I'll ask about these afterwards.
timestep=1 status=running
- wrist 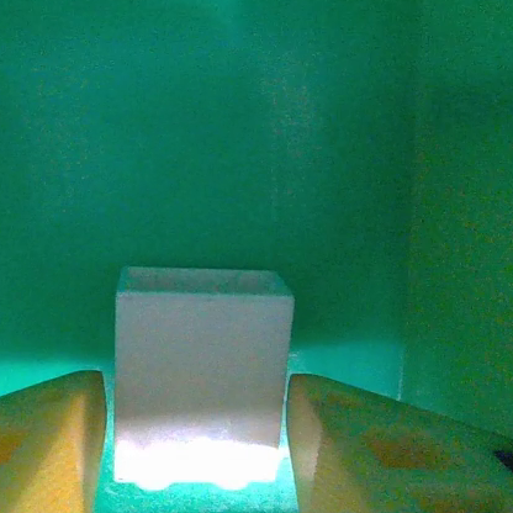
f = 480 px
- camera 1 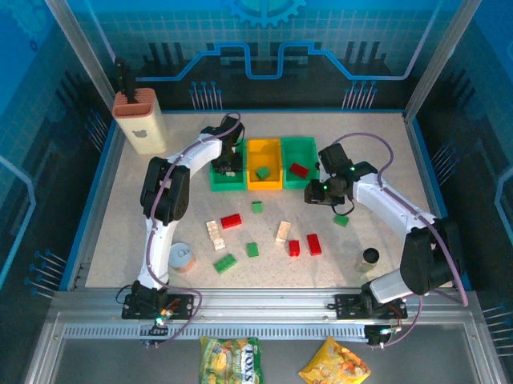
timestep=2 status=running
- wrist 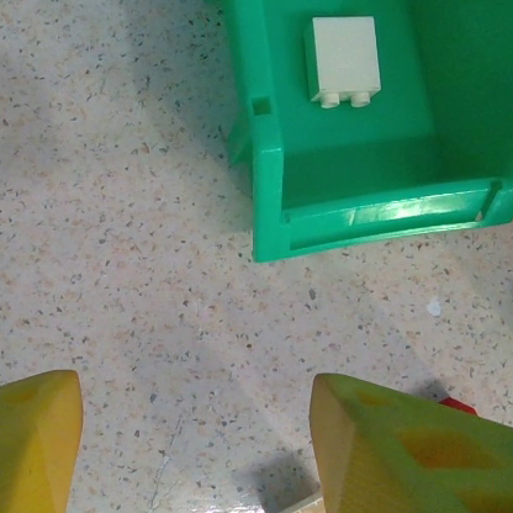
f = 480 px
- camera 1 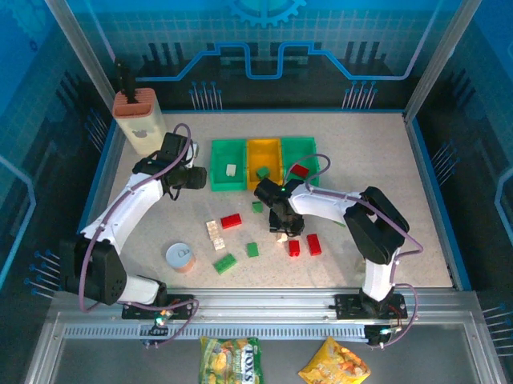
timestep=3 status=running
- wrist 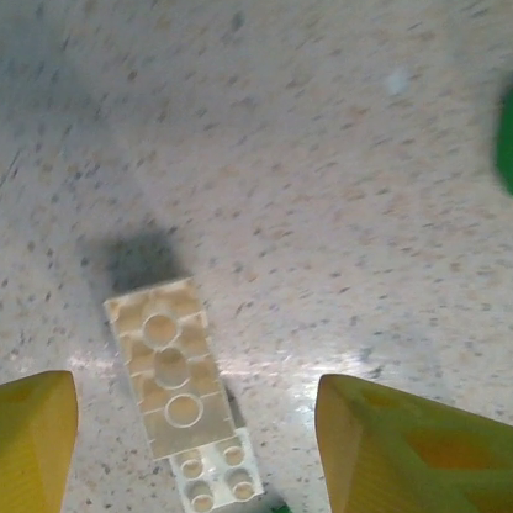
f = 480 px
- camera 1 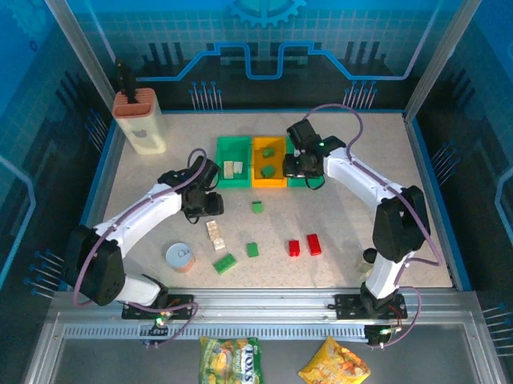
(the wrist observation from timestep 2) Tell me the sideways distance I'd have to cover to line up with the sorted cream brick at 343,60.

Right: 0.071 m.

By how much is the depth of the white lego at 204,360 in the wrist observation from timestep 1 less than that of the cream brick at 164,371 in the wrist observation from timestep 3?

0.083 m.

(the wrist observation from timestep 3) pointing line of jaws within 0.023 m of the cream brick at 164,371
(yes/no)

No.

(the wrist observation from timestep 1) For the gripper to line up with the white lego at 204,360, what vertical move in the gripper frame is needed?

Up: 0.014 m.

